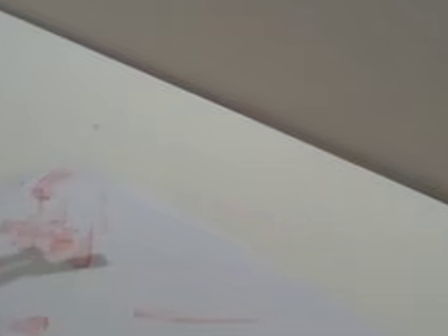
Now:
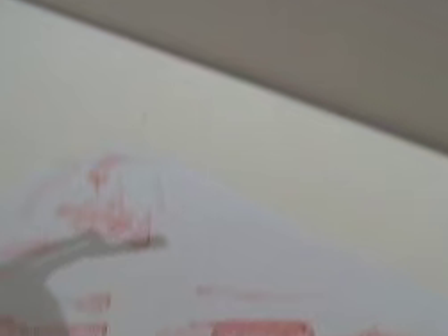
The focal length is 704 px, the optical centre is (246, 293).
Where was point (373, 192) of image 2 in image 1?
[317, 216]
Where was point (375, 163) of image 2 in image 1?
[321, 187]
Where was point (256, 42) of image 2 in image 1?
[209, 58]
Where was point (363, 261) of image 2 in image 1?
[302, 288]
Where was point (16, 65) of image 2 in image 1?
out of view
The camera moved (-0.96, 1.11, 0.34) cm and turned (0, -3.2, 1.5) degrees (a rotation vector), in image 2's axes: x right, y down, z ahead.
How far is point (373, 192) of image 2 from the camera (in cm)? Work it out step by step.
Match in image 1: (317, 216)
Lens distortion: small
With the camera's turn undone = (317, 216) rotated by (0, 3.2, -1.5) degrees = (355, 213)
Shift in y = 213 − 192 = 21 px
Pixels from centre = 213 − 293 = -80 px
Depth = (focal length × move down − pixels from centre × move ahead) ÷ shift = (704 × 1.11 − (-80) × 0.34) ÷ 21 = (781.44 − (-27.2)) ÷ 21 = 808.64 ÷ 21 = 38.5 cm
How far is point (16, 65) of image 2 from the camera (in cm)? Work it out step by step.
Match in image 1: out of view, so can't triangulate
Depth ≈ 51.0 cm
